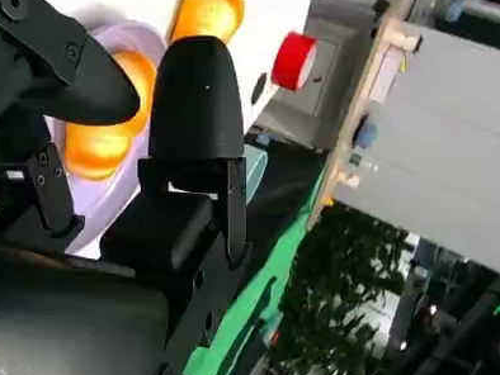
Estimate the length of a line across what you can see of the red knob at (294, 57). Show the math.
Physical size ≈ 9.5 cm
Edges: (283, 88), (303, 35)
Size in the image = √((303 - 283)² + (88 - 35)²) = 57 px
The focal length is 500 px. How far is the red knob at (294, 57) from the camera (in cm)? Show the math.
Depth = focal length × physical size / size in the image = 500 × 9.5 / 57 = 83.3 cm
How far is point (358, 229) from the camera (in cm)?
393.3
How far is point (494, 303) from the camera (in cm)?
413.7
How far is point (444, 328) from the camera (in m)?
4.400
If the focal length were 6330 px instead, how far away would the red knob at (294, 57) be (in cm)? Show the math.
Depth = focal length × physical size / size in the image = 6330 × 9.5 / 57 = 1055.0 cm
